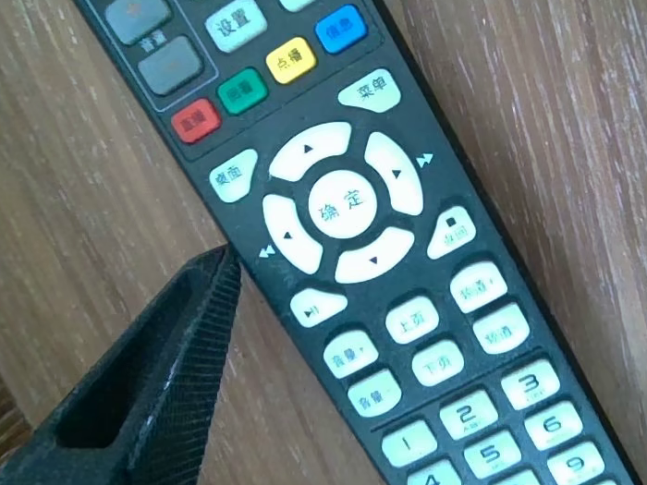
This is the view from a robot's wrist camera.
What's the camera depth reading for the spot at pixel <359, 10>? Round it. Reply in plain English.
The image puts the spot at pixel <359, 10> at a depth of 11 cm.
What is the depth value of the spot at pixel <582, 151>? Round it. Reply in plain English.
The estimated depth of the spot at pixel <582, 151> from the camera is 12 cm.
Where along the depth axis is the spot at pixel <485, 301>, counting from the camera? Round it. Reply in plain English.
In this image, the depth of the spot at pixel <485, 301> is roughly 11 cm.
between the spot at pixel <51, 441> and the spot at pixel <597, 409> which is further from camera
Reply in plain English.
Between the spot at pixel <51, 441> and the spot at pixel <597, 409>, the one lying at greater depth is the spot at pixel <597, 409>.
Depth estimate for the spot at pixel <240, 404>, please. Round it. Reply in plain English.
The spot at pixel <240, 404> appears at a camera distance of 15 cm.
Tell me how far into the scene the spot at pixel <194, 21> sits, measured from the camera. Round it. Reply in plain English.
The estimated depth of the spot at pixel <194, 21> from the camera is 11 cm.
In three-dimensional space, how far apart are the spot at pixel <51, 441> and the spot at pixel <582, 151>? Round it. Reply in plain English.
A string stretched from the spot at pixel <51, 441> to the spot at pixel <582, 151> would measure 11 cm.
